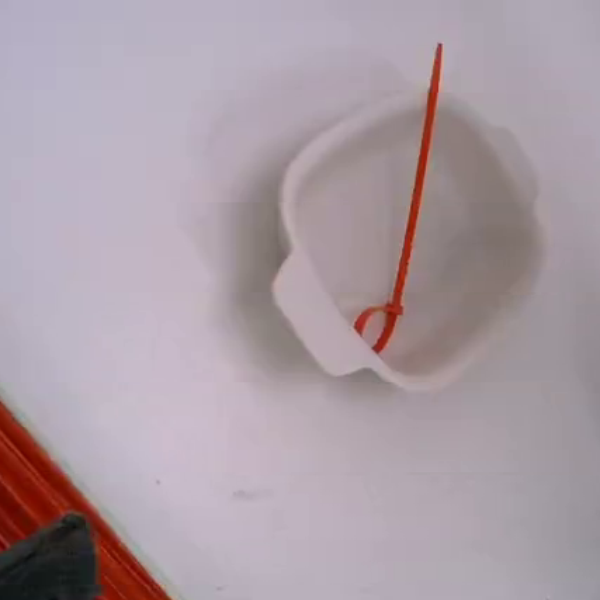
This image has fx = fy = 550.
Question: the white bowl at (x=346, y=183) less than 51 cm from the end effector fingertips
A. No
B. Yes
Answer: B

